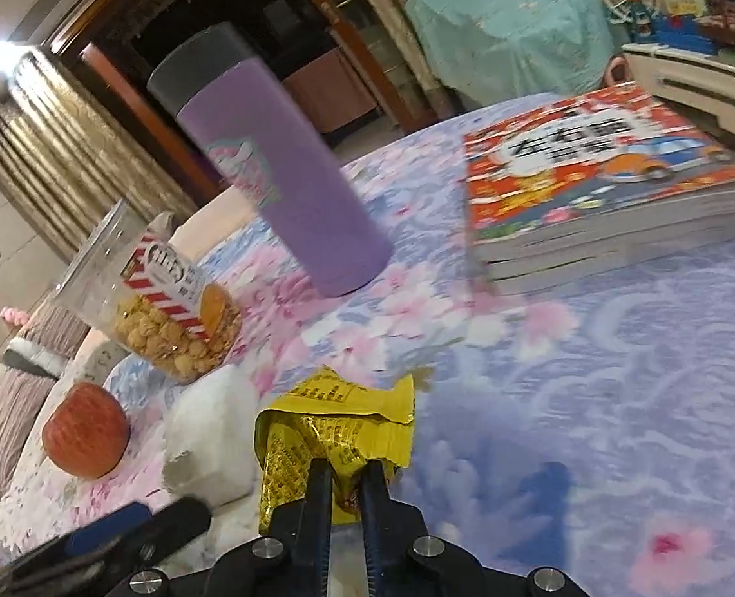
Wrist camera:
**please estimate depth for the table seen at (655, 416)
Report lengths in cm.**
approx. 10.6 centimetres

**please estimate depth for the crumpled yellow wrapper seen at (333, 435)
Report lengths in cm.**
approx. 11.4 centimetres

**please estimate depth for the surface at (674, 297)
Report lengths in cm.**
approx. 13.4 centimetres

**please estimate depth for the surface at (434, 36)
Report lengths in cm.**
approx. 174.9 centimetres

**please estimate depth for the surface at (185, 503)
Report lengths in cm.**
approx. 12.2 centimetres

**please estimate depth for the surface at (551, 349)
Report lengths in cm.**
approx. 15.3 centimetres

